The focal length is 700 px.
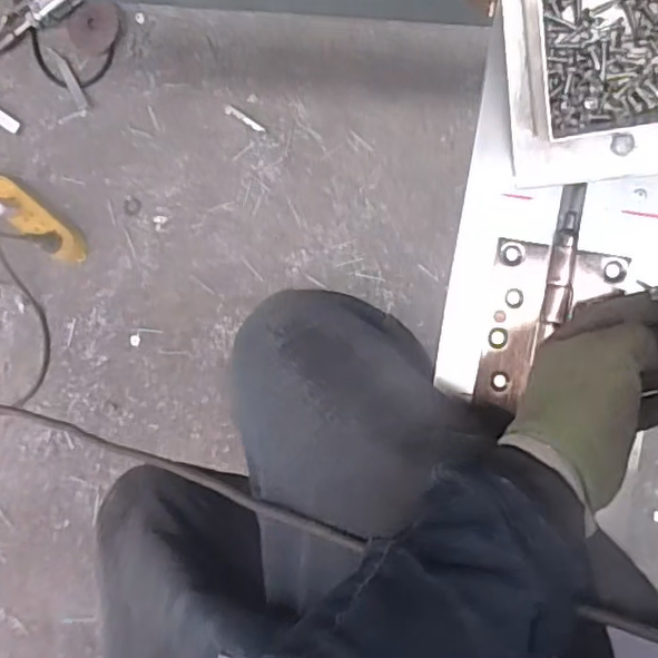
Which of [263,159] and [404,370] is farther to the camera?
[263,159]

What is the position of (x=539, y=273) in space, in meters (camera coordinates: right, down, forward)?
(0.156, -0.041, 0.507)

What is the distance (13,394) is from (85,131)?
471 millimetres

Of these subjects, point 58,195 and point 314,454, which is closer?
point 314,454

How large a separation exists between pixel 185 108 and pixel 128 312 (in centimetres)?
36.0

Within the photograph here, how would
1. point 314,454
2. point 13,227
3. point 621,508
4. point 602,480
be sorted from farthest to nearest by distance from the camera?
1. point 13,227
2. point 621,508
3. point 314,454
4. point 602,480

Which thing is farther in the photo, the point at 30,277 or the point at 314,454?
the point at 30,277

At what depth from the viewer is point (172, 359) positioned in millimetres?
1206

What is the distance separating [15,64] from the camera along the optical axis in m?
1.24

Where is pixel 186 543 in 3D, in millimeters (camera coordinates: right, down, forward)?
(-112, 169, 567)

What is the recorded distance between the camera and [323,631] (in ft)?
1.03

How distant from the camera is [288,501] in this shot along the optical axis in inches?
17.91

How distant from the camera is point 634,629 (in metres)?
0.38

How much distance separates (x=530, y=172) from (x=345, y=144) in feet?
2.19

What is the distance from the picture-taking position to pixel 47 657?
1.26 metres

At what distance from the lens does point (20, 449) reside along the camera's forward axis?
1.24 metres

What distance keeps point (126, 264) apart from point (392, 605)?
98.4 cm

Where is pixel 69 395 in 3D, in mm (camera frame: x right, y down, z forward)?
(-445, 113, 1230)

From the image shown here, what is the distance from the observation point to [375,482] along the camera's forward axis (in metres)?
0.42

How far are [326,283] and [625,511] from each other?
59.2 centimetres

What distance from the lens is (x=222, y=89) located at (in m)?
1.17

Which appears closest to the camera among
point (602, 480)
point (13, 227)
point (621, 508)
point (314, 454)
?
point (602, 480)

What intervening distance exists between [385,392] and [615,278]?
0.20 m
